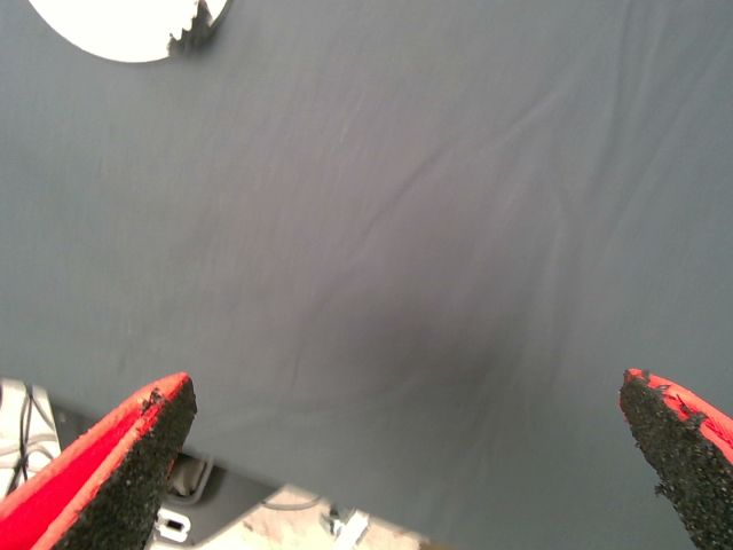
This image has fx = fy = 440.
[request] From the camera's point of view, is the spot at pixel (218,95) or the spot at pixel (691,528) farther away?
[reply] spot at pixel (218,95)
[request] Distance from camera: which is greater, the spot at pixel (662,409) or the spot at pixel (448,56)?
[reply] spot at pixel (448,56)
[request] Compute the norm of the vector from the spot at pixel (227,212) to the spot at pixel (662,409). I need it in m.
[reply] 0.289
